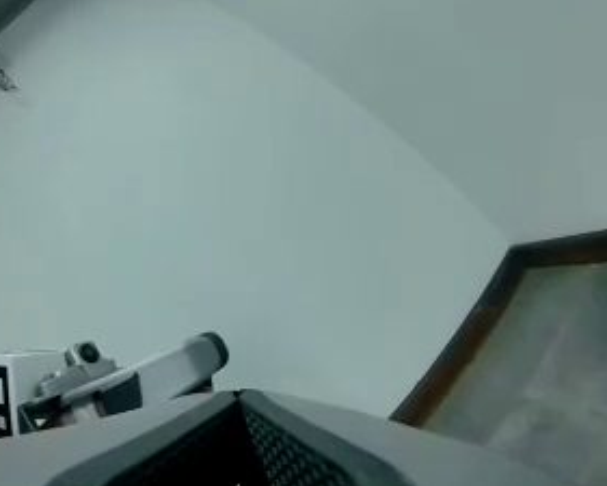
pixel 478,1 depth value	0.76 metres
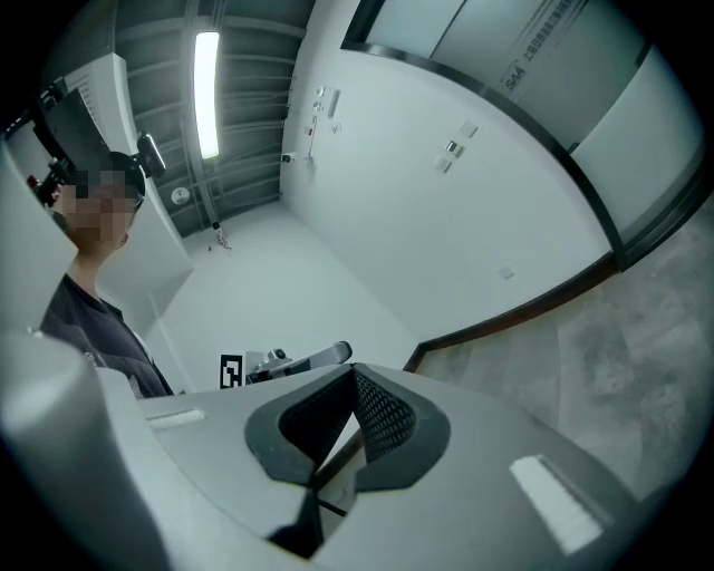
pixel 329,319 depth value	1.94 metres
